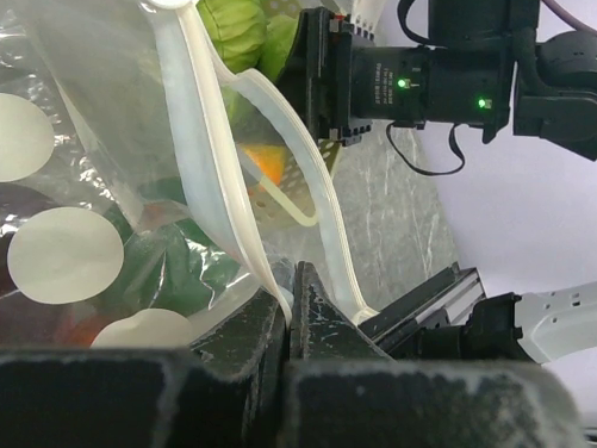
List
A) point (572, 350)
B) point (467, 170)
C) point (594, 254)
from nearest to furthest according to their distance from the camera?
point (572, 350) < point (594, 254) < point (467, 170)

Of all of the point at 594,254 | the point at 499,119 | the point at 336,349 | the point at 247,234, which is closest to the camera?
the point at 336,349

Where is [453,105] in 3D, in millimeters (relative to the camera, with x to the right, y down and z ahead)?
(112, -86, 331)

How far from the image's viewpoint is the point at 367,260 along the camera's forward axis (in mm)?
582

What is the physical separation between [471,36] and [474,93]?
4.0 centimetres

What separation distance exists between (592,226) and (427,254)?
0.894 ft

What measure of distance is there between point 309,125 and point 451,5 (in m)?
0.12

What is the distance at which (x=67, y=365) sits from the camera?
0.119 ft

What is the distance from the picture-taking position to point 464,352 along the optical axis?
544 mm

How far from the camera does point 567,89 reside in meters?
0.29

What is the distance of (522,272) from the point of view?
0.80m

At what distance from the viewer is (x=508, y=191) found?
78.9cm

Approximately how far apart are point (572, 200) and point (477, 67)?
0.53 metres

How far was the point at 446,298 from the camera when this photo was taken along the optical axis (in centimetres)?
72.4

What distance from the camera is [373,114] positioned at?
1.186 feet

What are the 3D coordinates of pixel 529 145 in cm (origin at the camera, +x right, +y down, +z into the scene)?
(38.6, -13.0, 75.7)

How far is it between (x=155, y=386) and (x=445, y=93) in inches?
13.06

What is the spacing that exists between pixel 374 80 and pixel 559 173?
1.763 ft

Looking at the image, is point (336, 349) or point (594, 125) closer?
point (336, 349)

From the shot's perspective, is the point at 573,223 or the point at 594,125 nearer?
the point at 594,125

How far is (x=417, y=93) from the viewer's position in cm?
33.6

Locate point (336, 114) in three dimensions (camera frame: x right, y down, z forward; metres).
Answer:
(0.029, -0.083, 0.353)
